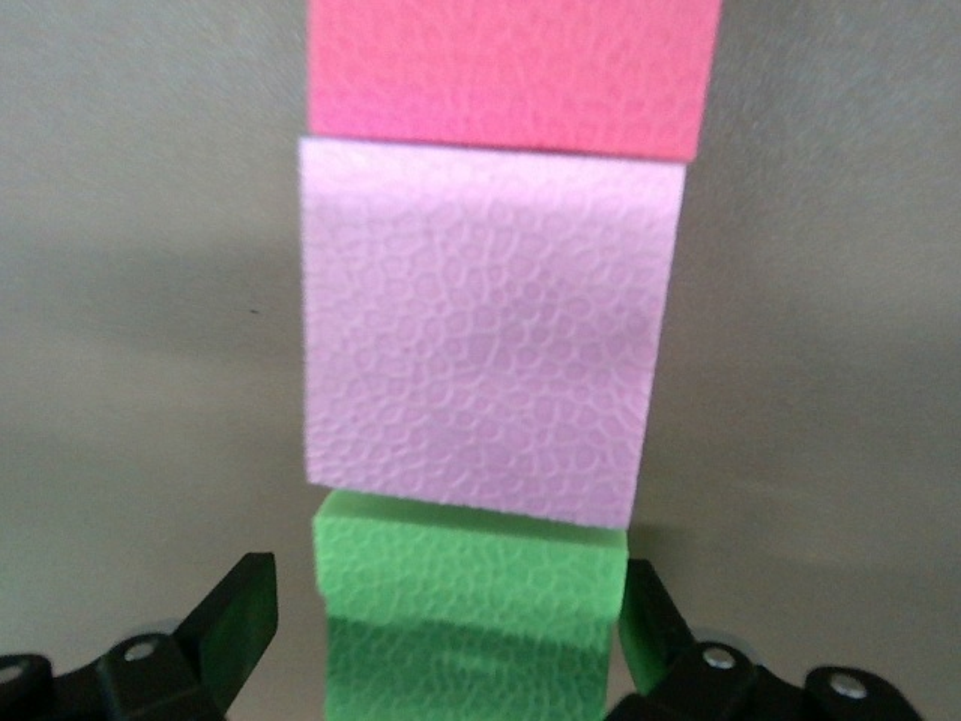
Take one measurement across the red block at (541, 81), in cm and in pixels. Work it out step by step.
True size ≈ 6.2 cm
Edges: (310, 81), (707, 81)
Apparent size = 707 - 310 = 397 px
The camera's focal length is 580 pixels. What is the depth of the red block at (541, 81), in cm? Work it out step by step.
Distance from the camera = focal length × true size / apparent size = 580 × 6.2 / 397 = 9.1 cm
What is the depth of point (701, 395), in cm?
15.7
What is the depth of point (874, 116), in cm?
13.3
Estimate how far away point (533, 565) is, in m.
0.115
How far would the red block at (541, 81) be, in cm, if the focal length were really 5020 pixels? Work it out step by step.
Distance from the camera = focal length × true size / apparent size = 5020 × 6.2 / 397 = 78.4 cm
